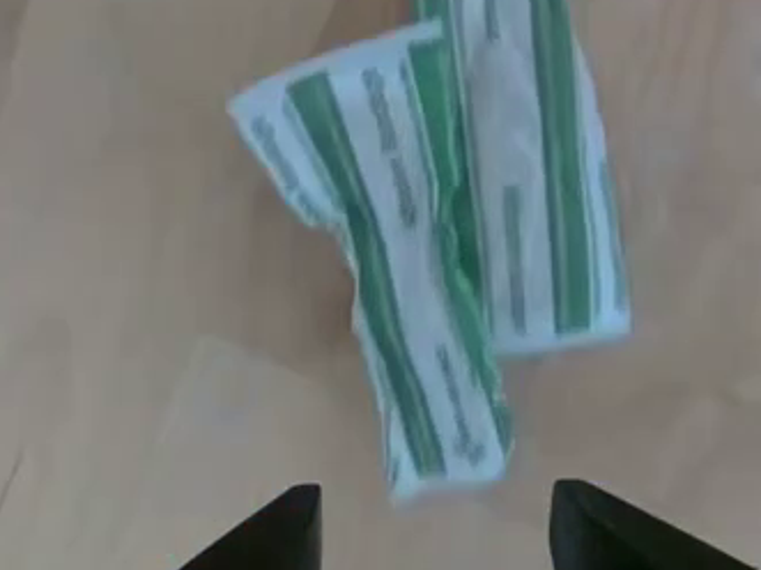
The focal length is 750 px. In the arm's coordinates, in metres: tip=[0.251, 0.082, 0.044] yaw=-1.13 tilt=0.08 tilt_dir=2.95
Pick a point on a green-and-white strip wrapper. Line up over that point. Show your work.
Green-and-white strip wrapper: pixel (350, 122)
Where the gripper would land: (425, 394)
Gap right in the image ≈ -0.015 m
Gap up in the image ≈ 0.050 m
Image right, in the arm's axes = (cos(yaw), sin(yaw)) = (cos(-1.13), sin(-1.13)) = (0.427, -0.904)
Image up, in the arm's axes = (-sin(yaw), cos(yaw)) = (0.904, 0.427)
Move = gap right × image right + gap up × image up = -0.015 × (0.427, -0.904) + 0.050 × (0.904, 0.427) = (0.039, 0.035) m
New position = tip + move = (0.251, 0.082) + (0.039, 0.035) = (0.290, 0.117) m
Distance to move = √(0.039² + 0.035²) = 0.052 m
Lined up before the move (within 0.02 m)? 0.052 ≥ 0.02, so no
